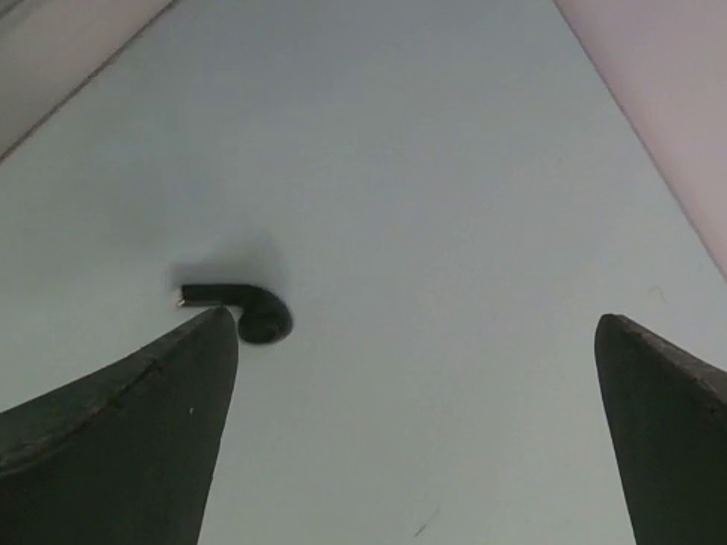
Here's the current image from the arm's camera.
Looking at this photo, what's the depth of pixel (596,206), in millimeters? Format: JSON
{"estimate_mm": 246}
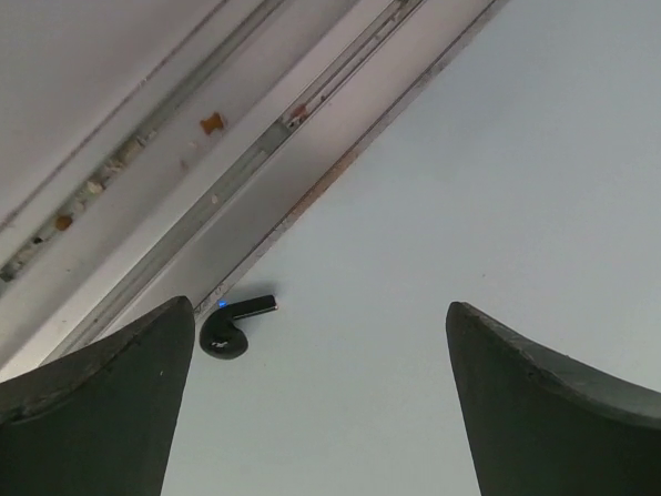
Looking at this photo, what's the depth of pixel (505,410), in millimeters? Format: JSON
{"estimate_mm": 99}
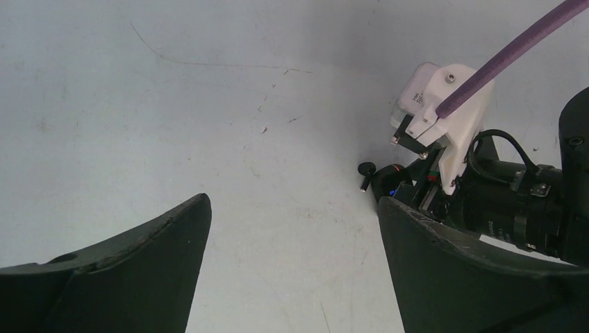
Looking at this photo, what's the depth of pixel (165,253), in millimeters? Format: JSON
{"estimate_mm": 101}
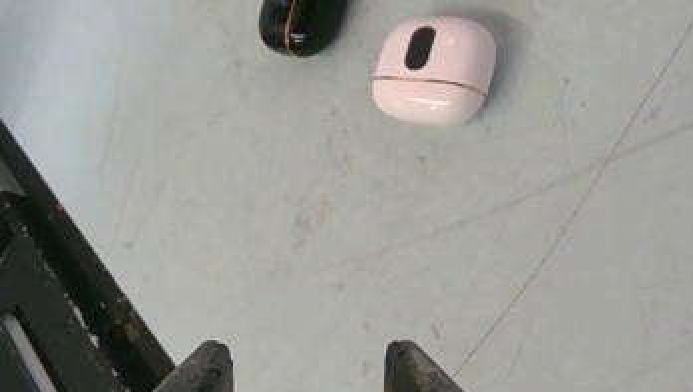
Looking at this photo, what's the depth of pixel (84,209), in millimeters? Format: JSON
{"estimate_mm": 538}
